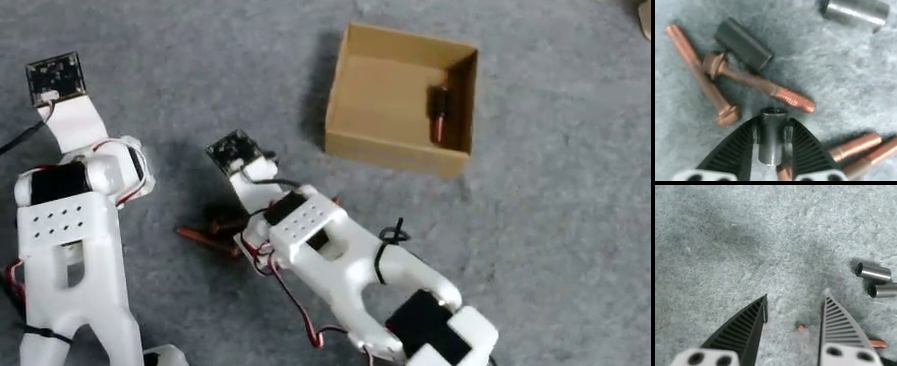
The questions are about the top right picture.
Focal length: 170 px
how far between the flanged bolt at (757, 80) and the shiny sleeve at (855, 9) 7.3cm
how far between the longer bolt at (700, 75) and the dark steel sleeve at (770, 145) 6.5cm
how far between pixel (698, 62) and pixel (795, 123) 7.6cm
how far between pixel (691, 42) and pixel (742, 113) 5.9cm
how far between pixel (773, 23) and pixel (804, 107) 5.9cm
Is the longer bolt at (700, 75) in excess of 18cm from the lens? no
